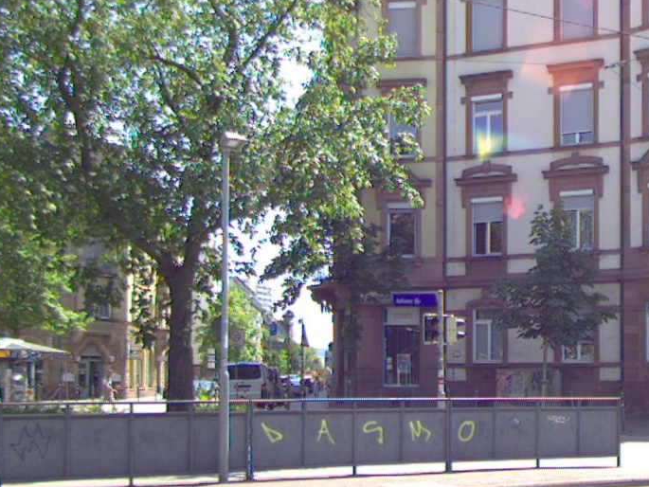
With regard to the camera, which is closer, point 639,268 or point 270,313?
point 639,268

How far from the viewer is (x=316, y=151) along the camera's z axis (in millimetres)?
17164

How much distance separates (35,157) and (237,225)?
5578 millimetres

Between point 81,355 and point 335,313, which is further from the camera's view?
point 81,355

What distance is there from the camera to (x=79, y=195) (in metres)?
21.0

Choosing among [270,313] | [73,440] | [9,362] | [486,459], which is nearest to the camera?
[73,440]

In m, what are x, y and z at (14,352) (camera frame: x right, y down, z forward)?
(-14.88, 5.24, 48.02)

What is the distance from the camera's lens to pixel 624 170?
3104 centimetres

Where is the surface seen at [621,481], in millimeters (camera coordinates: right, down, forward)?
(3760, 2882, 11222)

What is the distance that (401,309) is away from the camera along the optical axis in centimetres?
3461

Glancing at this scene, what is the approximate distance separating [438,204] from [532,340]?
605 centimetres

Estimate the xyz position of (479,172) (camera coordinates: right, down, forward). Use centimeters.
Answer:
(565, -245, 3374)

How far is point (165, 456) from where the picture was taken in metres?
11.4

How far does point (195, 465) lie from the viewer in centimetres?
1153

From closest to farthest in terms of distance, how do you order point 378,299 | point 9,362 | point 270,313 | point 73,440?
point 73,440
point 378,299
point 270,313
point 9,362

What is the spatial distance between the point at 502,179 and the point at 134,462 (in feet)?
79.4

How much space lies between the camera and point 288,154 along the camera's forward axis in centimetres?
1672

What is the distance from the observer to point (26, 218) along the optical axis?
1824cm

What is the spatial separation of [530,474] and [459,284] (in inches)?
892

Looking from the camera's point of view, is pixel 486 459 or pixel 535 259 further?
pixel 535 259

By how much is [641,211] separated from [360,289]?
34.5ft

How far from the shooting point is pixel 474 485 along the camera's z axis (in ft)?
35.2

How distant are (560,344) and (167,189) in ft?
59.5
